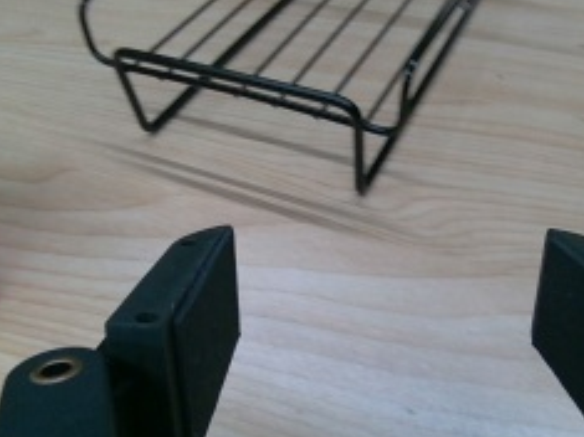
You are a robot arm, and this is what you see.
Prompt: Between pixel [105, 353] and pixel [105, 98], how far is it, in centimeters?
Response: 23.6 centimetres

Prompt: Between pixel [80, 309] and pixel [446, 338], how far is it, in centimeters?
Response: 12.7 centimetres

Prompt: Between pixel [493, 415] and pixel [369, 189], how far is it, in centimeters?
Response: 10.1 centimetres

